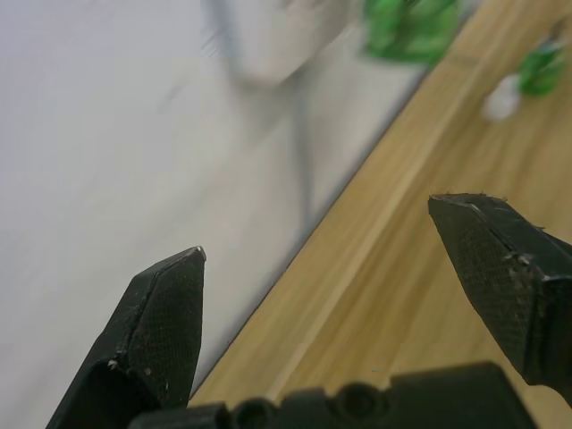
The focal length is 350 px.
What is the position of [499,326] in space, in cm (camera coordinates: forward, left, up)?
(7.3, -4.5, -2.4)

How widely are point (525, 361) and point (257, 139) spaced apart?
0.191 meters

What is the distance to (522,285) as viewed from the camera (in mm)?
64

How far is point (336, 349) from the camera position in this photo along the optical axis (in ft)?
0.900

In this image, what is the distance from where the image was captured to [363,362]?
267 millimetres

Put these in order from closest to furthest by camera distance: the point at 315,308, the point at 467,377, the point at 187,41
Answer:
the point at 467,377 < the point at 187,41 < the point at 315,308

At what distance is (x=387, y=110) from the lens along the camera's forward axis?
0.377 metres

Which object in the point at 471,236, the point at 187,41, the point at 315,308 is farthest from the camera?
the point at 315,308

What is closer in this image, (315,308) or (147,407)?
(147,407)

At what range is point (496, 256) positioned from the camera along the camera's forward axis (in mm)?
71

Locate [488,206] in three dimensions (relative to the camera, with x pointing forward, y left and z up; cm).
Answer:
(8.1, -4.7, 0.1)

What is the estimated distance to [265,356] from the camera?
0.271m

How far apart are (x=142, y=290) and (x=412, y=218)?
32.3 cm

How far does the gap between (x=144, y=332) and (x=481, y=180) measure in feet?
1.335

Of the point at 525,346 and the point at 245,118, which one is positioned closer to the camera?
the point at 525,346

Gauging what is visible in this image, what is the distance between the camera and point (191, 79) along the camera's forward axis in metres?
0.166

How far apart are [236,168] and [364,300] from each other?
16.1 cm

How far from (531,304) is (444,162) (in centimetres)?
37.9

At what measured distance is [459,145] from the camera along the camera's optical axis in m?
0.421

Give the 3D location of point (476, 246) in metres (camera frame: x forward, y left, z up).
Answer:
(0.078, -0.043, -0.008)

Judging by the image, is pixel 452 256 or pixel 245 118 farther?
pixel 245 118

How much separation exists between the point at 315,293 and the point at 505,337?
23.8cm

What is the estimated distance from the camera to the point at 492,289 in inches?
2.89
